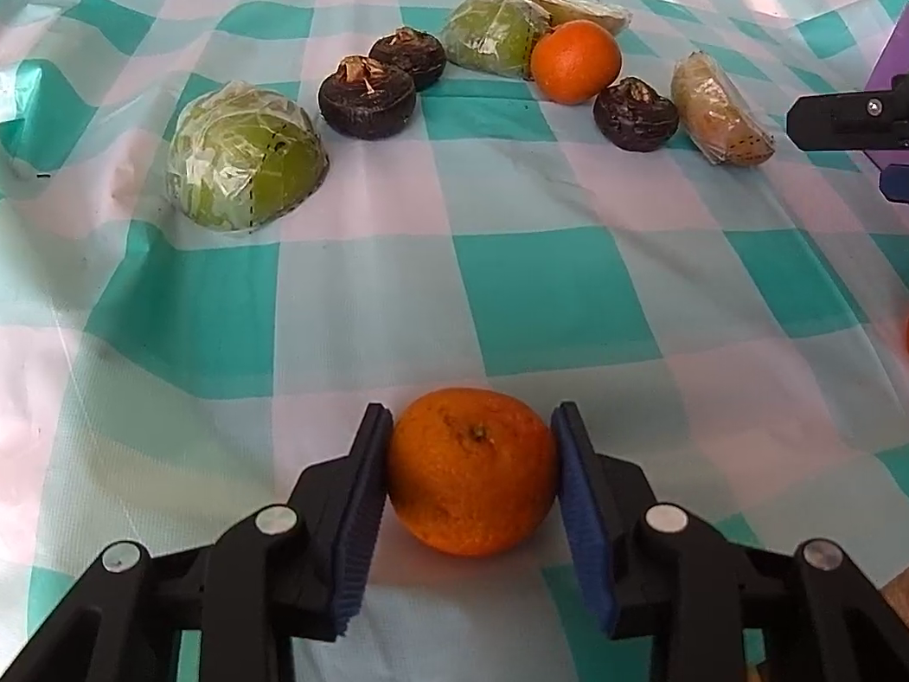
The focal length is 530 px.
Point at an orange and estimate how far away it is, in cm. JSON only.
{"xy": [474, 460], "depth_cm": 9.5}
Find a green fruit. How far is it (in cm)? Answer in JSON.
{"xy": [248, 155], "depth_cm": 15.4}
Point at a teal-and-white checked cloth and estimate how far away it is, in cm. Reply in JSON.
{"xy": [80, 369], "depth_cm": 9.6}
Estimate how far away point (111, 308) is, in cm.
11.3
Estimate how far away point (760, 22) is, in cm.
48.0
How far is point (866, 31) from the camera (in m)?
0.417
